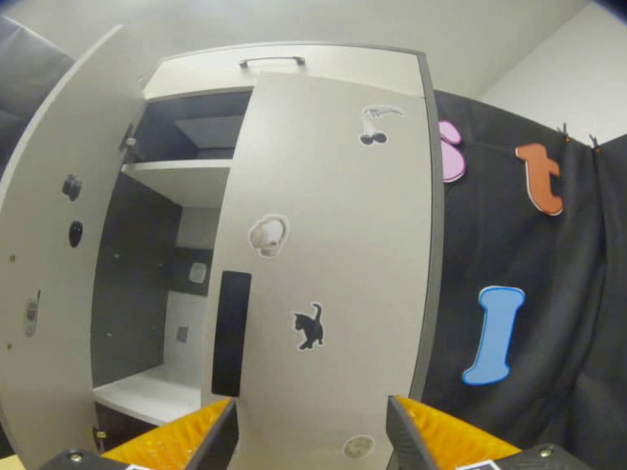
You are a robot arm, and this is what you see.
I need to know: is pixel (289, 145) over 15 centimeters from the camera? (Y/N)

Y.

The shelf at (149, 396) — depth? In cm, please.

Approximately 38.3 centimeters.

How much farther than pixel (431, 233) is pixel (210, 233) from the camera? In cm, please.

Approximately 29.6 centimeters.

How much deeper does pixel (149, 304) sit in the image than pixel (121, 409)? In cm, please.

Approximately 24.1 centimeters.

